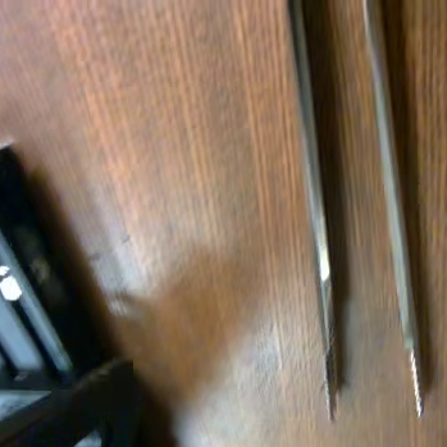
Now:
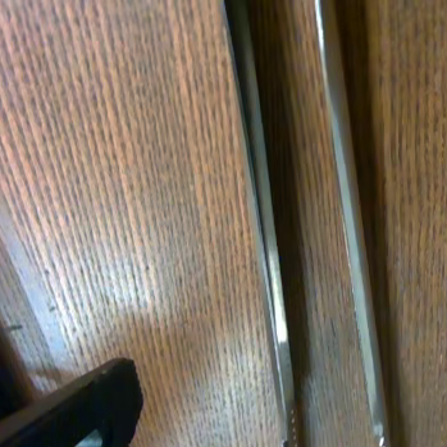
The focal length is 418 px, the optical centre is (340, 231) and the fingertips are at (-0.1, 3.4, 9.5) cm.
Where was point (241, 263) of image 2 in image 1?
[288, 195]
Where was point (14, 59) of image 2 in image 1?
[98, 14]
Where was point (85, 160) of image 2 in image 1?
[155, 103]
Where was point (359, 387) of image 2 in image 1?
[392, 308]
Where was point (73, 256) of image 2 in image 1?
[143, 192]
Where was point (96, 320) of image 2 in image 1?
[163, 250]
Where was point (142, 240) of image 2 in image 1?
[203, 176]
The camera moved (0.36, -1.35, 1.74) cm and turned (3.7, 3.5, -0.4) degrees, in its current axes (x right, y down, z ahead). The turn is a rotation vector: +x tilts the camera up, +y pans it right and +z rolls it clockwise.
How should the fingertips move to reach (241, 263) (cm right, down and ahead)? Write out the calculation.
In image 1: (288, 195)
Lens distortion: small
Corrected for the turn = (288, 195) rotated by (-3.7, -3.5, 0.4) degrees = (262, 221)
Parallax in y = 221 − 263 = -42 px
Pixels from centre = 221 − 231 = -10 px
Depth = (focal length × move down − pixels from centre × move ahead) / parallax = (418 × (-1.35) − (-10) × 1.74) / (-42) = (-564.3 − (-17.4)) / (-42) = -546.9 / (-42) = 13.0 cm
Right of the camera = (x − centre x) × depth / focal length = (241 − 340) × 13.0 / 418 = -3.1 cm
Down from the camera = (y − centre y) × depth / focal length = (263 − 231) × 13.0 / 418 = 1.0 cm
Offset = (right, down, depth) − fingertips = (-3.1, 1.0, 13.0) − (-0.1, 3.4, 9.5) = (-3.0, -2.4, 3.5) cm
Between the fingers? no
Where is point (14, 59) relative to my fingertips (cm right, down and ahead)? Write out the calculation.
In image 1: (98, 14)
Lens distortion: small
Corrected for the turn = (98, 14) rotated by (-3.7, -3.5, 0.4) degrees = (72, 38)
Parallax in x = 72 − 14 = 58 px
Pixels from centre = 72 − 340 = -268 px
Depth = (focal length × move right − pixels from centre × move ahead) / parallax = (418 × 0.36 − (-268) × 1.74) / 58 = (150.48 − (-466.32)) / 58 = 616.8 / 58 = 10.6 cm
Right of the camera = (x − centre x) × depth / focal length = (14 − 340) × 10.6 / 418 = -8.3 cm
Down from the camera = (y − centre y) × depth / focal length = (59 − 231) × 10.6 / 418 = -4.4 cm
Offset = (right, down, depth) − fingertips = (-8.3, -4.4, 10.6) − (-0.1, 3.4, 9.5) = (-8.2, -7.8, 1.1) cm
Between the fingers? no
